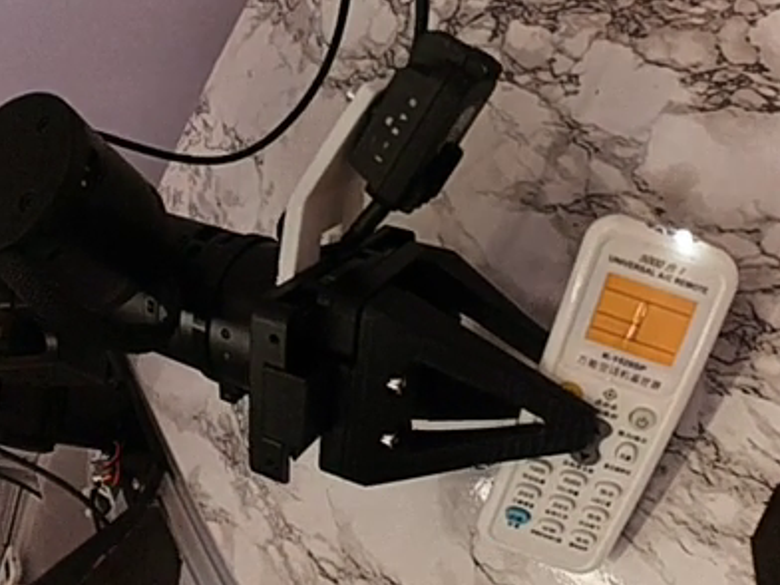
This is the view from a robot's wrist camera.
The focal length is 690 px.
the remote control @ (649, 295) z-depth: 7.7 inches
hand lateral shift for the remote control: right by 2.2 inches
